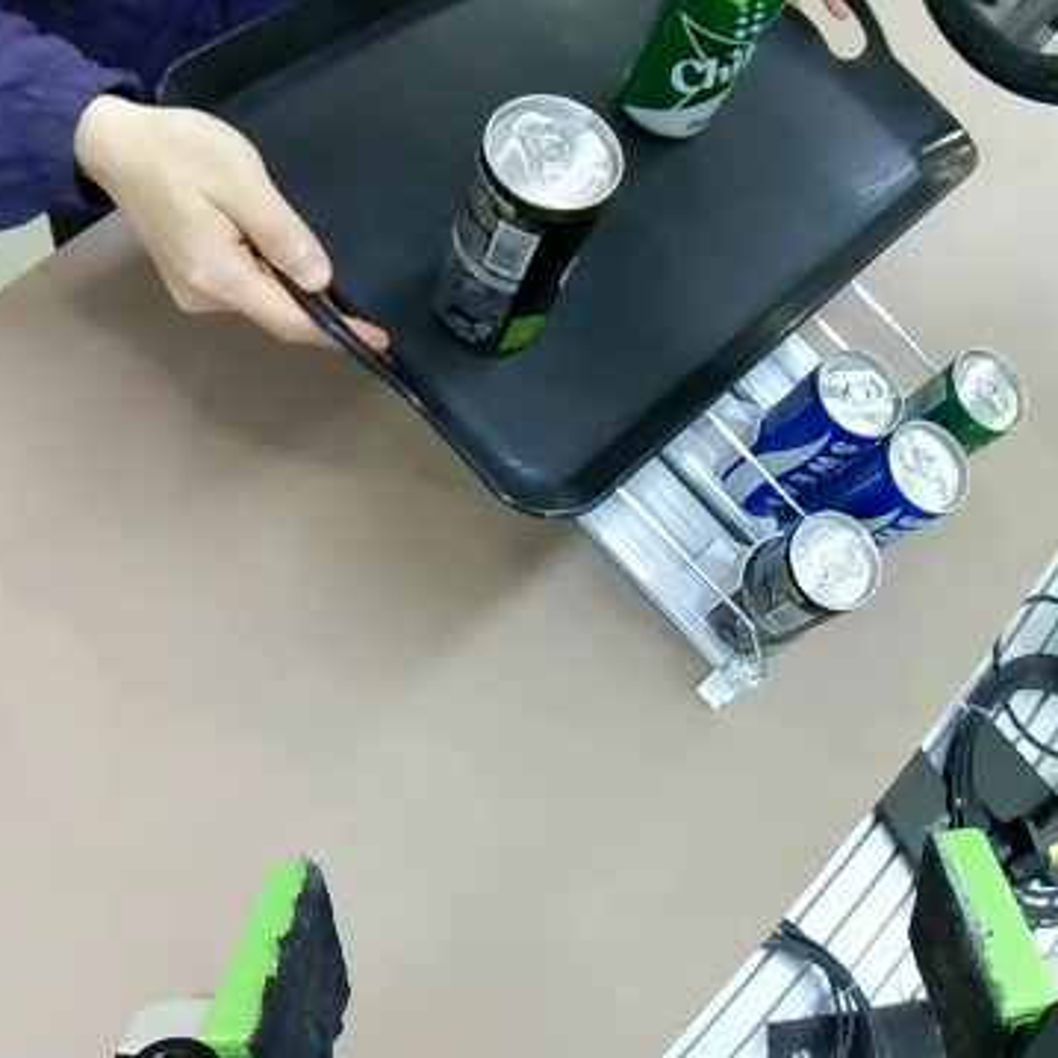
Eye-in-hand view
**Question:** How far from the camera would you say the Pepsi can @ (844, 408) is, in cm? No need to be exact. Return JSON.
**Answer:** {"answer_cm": 53}

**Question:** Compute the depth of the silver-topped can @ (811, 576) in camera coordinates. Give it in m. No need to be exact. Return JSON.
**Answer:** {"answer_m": 0.52}

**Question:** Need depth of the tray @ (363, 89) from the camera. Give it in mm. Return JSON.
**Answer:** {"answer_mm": 510}

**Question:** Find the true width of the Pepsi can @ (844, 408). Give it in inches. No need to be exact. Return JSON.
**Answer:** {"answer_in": 2}

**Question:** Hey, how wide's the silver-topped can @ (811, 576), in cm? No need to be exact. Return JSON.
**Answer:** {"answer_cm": 5}

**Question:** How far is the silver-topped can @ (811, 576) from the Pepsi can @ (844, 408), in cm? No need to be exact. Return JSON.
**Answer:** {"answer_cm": 9}

